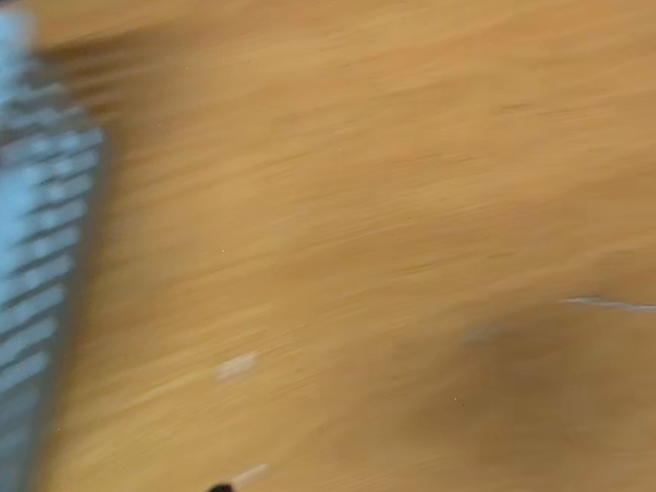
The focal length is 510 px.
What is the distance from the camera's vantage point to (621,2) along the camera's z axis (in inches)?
11.70

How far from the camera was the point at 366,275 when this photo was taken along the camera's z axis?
260mm

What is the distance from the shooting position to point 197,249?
0.294m

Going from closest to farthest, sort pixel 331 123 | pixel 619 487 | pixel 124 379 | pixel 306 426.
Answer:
pixel 619 487 → pixel 306 426 → pixel 124 379 → pixel 331 123

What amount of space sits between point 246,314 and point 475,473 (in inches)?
5.03

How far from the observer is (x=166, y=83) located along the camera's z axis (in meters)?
0.365

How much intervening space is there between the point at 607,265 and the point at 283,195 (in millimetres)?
175

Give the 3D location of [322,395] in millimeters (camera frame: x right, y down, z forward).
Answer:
(0, 61, 238)

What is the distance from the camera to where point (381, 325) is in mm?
245

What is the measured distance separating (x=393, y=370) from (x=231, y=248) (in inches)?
4.25

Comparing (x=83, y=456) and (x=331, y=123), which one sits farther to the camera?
(x=331, y=123)

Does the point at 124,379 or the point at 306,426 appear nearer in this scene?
the point at 306,426

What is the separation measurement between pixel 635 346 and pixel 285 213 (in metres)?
0.188

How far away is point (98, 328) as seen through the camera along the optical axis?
286 mm

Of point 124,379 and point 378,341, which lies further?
point 124,379

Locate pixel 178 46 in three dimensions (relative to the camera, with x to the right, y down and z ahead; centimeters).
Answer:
(-9.6, -12.8, 38.2)

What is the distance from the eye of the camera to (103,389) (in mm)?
269

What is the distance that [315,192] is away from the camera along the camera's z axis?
291 millimetres

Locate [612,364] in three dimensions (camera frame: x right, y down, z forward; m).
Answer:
(0.124, 0.049, 0.203)

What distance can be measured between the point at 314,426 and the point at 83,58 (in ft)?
0.975

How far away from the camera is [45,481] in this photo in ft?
0.843

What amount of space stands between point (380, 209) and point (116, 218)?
14.4 cm

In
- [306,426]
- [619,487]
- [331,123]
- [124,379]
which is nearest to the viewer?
[619,487]
